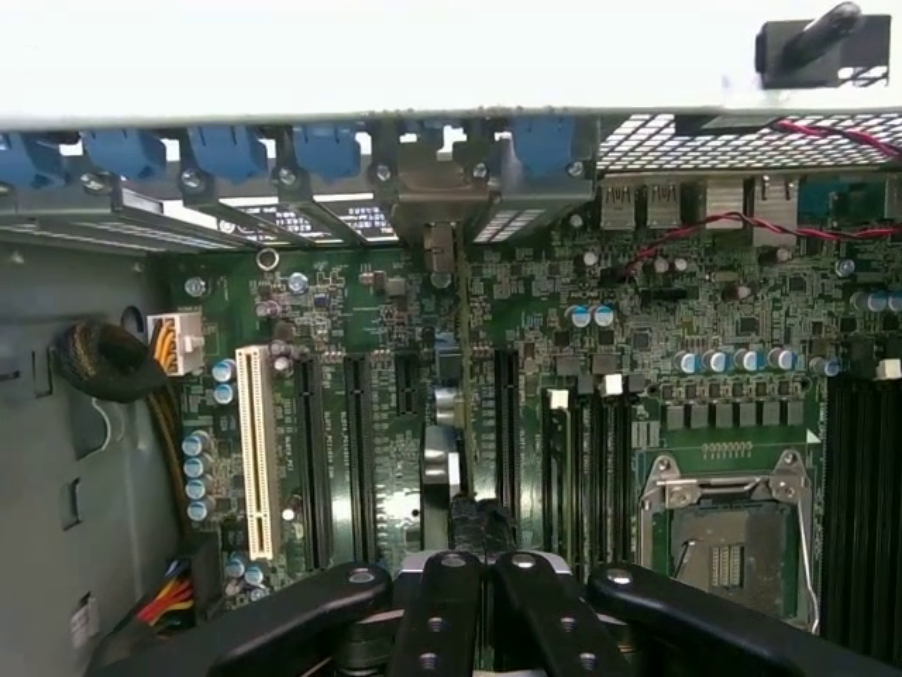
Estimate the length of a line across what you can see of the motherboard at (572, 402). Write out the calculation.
Physical size ~ 27.5 cm
Endpoints: (180, 386), (826, 413)
Apparent size = sqrt((826 - 180)**2 + (413 - 386)**2) = 647 px
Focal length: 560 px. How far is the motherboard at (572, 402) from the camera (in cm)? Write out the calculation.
Depth = focal length * physical size / apparent size = 560 * 27.5 / 647 = 23.8 cm
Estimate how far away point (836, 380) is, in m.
0.234
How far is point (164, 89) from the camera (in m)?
0.076
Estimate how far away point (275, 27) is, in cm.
7.5
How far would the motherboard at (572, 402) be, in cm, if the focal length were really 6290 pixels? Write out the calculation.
Depth = focal length * physical size / apparent size = 6290 * 27.5 / 647 = 267.3 cm
